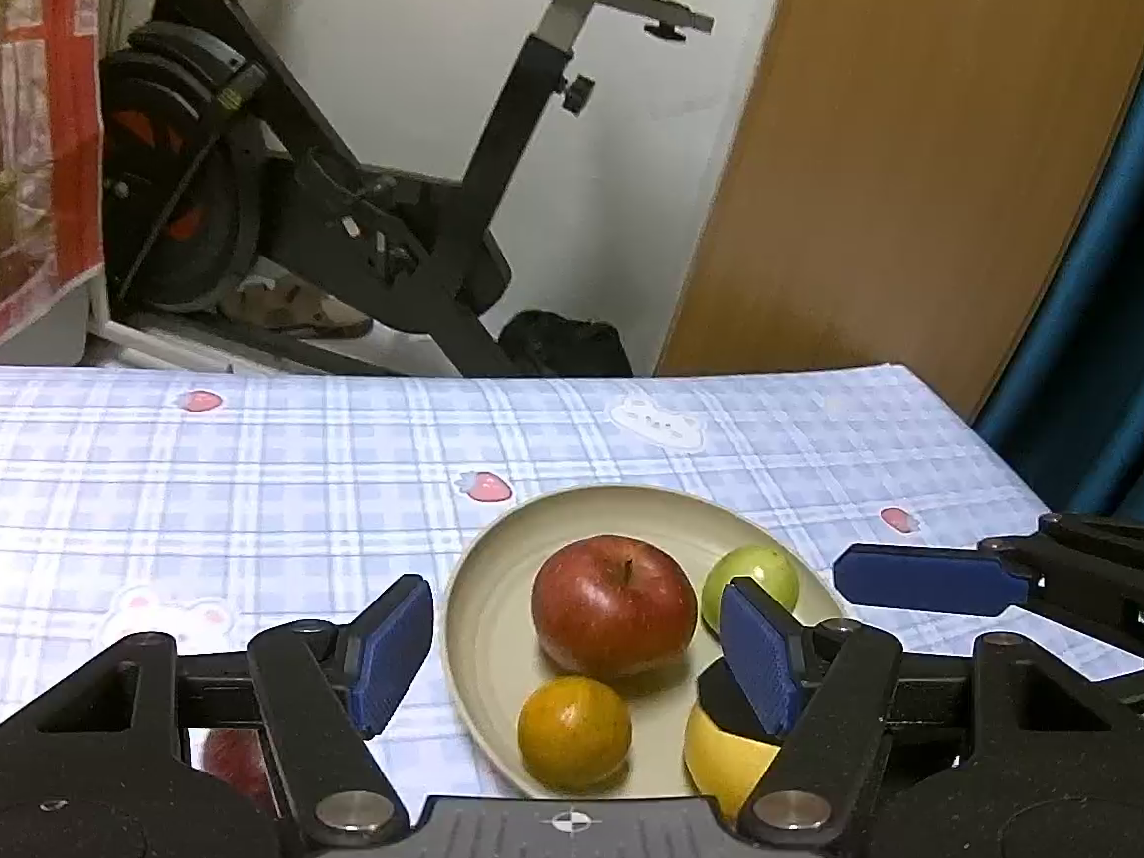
Question: To drag a cursor across this photo from the dark red fruit at (x=228, y=757) to the red apple, which way would you move the mouse, right or left?
Answer: Right

Question: Going sideways from the left border of the picture to the dark red fruit at (x=228, y=757), would the path cross the red apple's horizontal position?
Answer: No

